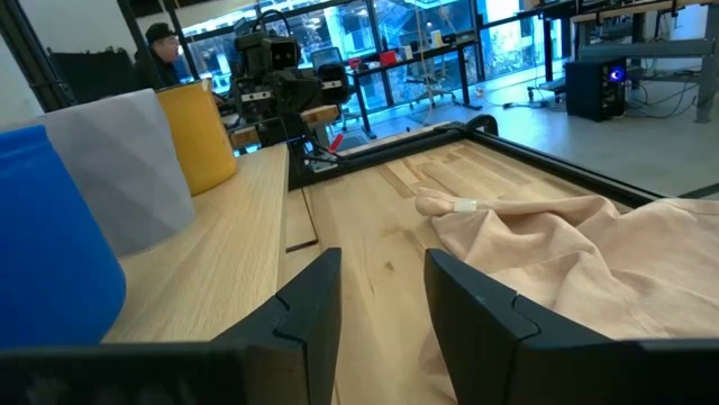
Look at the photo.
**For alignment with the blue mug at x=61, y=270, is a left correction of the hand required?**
yes

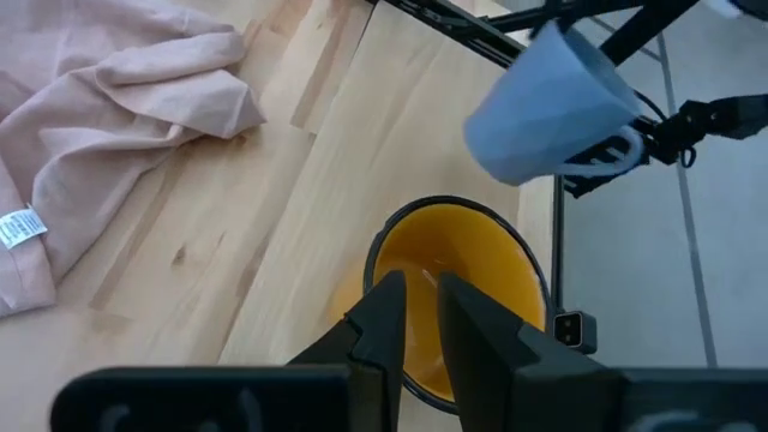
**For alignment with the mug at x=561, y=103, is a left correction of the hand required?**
no

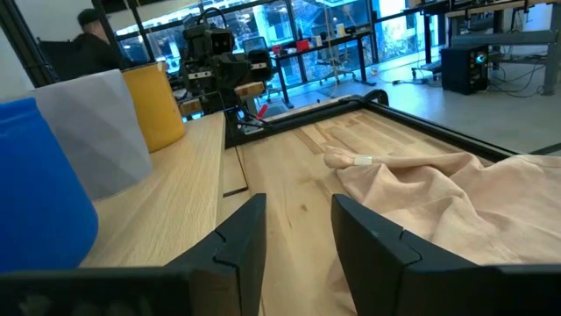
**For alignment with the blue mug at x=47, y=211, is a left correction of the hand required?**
yes

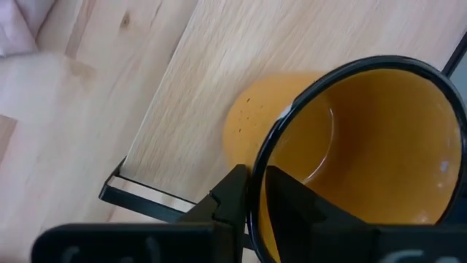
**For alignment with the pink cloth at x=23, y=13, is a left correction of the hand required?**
yes

